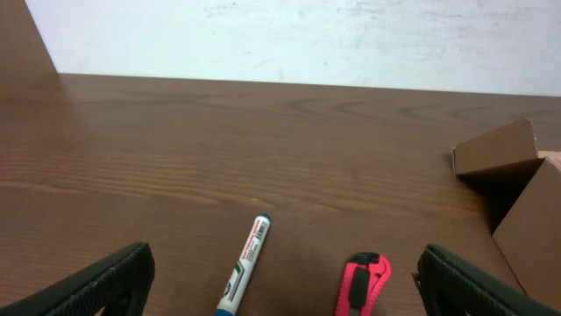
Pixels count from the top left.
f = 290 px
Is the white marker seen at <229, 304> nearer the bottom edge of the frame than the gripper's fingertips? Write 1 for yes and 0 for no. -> 1
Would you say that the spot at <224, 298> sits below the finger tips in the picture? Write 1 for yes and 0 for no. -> 1
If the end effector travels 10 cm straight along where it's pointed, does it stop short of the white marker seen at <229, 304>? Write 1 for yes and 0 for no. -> 0
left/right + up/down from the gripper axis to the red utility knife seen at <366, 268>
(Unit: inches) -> right: 2.9 in / down: 4.7 in
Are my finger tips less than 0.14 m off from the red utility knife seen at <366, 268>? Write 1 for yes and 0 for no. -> 0
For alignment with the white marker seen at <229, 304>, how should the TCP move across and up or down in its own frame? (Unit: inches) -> left: 1.6 in / down: 4.8 in
